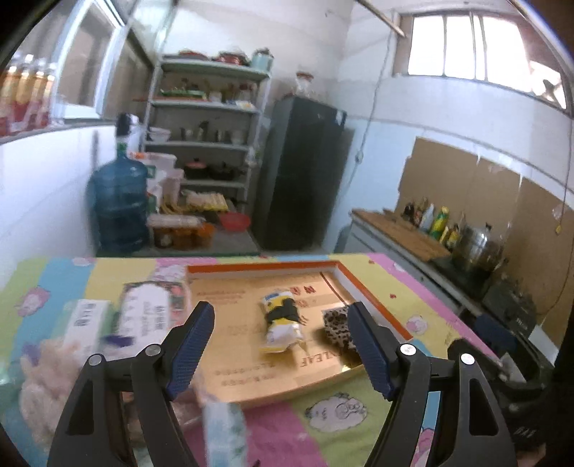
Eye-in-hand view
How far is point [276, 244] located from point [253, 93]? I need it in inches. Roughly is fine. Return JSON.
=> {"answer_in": 63}
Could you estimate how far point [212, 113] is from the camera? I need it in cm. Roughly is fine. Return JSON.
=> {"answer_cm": 180}
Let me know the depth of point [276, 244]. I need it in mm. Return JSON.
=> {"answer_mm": 2247}
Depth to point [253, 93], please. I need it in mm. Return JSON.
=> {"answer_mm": 1831}
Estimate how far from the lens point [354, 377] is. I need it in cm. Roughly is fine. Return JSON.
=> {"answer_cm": 24}
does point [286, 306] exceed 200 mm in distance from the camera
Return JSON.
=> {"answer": true}
